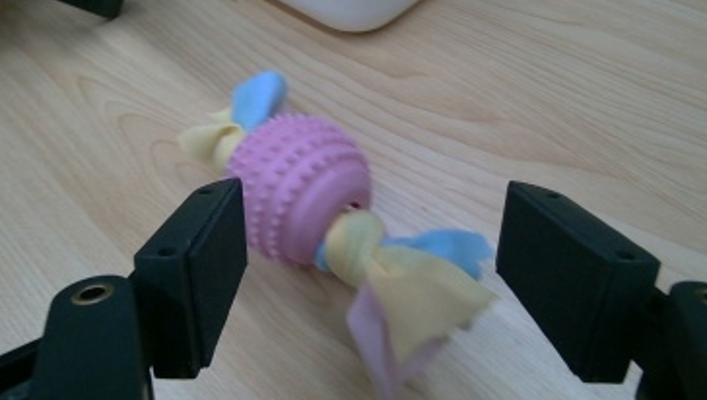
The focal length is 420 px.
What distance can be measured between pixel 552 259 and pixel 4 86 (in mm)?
296

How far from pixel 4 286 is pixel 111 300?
6.31 inches

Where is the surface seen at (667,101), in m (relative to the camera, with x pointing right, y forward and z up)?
(0.164, 0.225, 0.051)

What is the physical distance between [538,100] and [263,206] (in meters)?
0.164

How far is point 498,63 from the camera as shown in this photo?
24.1 centimetres

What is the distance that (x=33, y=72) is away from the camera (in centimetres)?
24.1

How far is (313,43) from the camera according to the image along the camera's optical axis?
0.824ft

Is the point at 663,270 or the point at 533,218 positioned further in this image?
the point at 663,270

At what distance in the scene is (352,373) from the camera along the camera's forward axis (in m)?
0.156

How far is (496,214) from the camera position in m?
0.191

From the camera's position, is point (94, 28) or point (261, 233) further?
point (94, 28)

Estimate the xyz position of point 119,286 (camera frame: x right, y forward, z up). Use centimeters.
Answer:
(-3.7, 6.5, -1.4)

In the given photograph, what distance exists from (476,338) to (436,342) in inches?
2.35

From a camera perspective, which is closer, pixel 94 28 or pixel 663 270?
pixel 663 270

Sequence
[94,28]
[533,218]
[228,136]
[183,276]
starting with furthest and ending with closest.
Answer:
[94,28] > [228,136] > [533,218] > [183,276]

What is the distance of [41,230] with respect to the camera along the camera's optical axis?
188 mm

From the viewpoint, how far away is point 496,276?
6.92 inches

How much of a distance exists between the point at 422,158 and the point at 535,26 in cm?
12.5

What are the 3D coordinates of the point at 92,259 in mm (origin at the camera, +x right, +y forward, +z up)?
(-114, 180, -26)

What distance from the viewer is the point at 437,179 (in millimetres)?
200

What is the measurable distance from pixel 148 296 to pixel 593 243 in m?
0.075

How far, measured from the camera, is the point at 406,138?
8.40 inches

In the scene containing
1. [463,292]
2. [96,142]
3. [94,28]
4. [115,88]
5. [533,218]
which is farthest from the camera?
[94,28]
